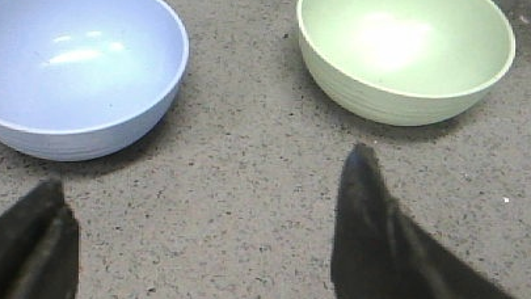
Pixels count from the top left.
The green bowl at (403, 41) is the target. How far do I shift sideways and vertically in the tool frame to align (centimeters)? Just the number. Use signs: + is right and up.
[13.7, -5.9]
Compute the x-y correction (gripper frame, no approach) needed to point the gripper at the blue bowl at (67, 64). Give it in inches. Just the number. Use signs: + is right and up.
[-3.7, -2.4]
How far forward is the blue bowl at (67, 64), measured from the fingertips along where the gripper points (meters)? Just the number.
0.302
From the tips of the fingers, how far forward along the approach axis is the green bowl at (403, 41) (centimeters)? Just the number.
34.4
